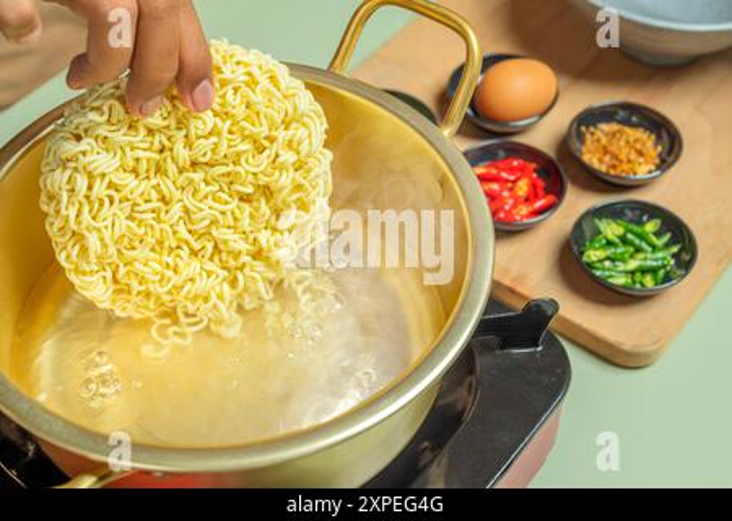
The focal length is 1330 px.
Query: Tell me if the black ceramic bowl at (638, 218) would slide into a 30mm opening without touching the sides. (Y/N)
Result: N
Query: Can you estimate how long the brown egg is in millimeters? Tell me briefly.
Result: That's around 49mm.
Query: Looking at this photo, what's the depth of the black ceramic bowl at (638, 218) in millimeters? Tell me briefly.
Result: Roughly 729mm from the viewpoint.
